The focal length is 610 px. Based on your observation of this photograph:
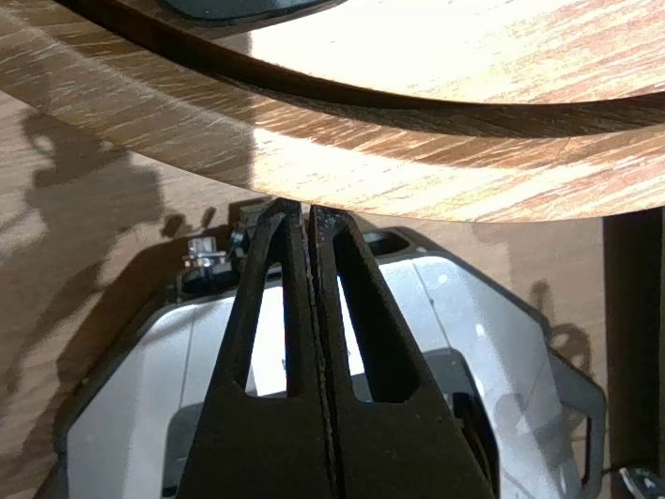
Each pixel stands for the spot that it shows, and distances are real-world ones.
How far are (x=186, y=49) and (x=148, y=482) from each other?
0.484m

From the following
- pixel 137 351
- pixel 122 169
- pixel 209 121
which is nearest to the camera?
pixel 209 121

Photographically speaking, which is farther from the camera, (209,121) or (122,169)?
(122,169)

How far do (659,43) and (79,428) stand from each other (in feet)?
1.609

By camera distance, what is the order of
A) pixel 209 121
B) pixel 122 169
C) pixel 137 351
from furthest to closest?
1. pixel 122 169
2. pixel 137 351
3. pixel 209 121

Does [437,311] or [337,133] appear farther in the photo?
[437,311]

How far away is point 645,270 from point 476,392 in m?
0.409

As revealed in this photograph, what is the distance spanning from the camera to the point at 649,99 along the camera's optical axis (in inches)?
6.14

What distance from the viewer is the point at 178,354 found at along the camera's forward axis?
50.0 centimetres

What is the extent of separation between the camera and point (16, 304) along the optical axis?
0.678 m

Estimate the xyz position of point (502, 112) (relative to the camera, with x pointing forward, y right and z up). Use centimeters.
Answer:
(14.8, 3.9, 3.2)

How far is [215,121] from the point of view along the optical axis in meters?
0.120

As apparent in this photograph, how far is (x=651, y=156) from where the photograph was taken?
14.9 centimetres

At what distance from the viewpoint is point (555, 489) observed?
2.159 feet

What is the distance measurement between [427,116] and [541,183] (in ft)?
0.097

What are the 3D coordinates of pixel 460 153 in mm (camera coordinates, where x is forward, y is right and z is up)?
(137, 28, 21)

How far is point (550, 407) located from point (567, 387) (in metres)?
0.028

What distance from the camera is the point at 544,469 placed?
25.52 inches

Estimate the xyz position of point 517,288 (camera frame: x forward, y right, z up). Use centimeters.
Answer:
(85.4, 24.3, -5.1)

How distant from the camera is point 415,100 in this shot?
142 mm

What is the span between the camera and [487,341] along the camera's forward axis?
0.602m

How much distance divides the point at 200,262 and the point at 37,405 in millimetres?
351

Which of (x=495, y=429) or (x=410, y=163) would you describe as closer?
(x=410, y=163)
